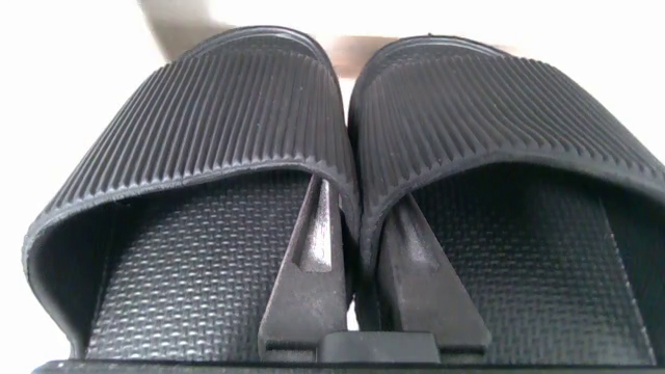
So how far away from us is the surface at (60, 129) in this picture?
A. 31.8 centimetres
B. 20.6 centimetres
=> A
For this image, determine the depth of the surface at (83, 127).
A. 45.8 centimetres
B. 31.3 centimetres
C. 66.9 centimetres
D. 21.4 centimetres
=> B
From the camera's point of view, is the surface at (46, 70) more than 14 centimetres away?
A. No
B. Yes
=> B
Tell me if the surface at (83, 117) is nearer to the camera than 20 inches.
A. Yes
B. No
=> A
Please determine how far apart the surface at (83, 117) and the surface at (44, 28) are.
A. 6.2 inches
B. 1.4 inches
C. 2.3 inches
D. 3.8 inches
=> D
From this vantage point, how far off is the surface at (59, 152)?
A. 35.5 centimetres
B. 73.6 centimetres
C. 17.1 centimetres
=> A
